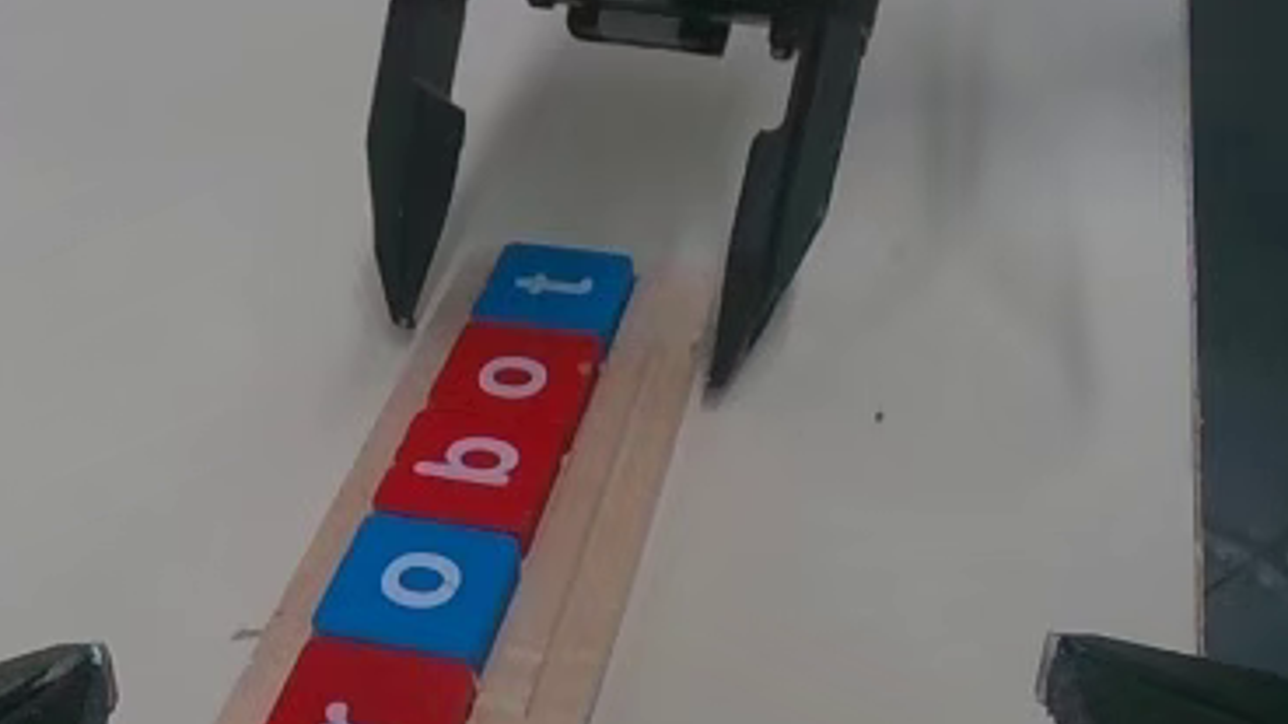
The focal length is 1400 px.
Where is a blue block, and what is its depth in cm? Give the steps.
Position in the image: (421, 585)
Opposite edges: (336, 568), (504, 603)
Size in the image = sqrt((504 - 336)**2 + (603 - 568)**2) = 172 px
True size ~ 3.2 cm
Depth = focal length * true size / size in the image = 1400 * 3.2 / 172 = 26.0 cm
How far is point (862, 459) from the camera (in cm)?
27.5
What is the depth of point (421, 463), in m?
0.274
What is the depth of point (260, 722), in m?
0.241
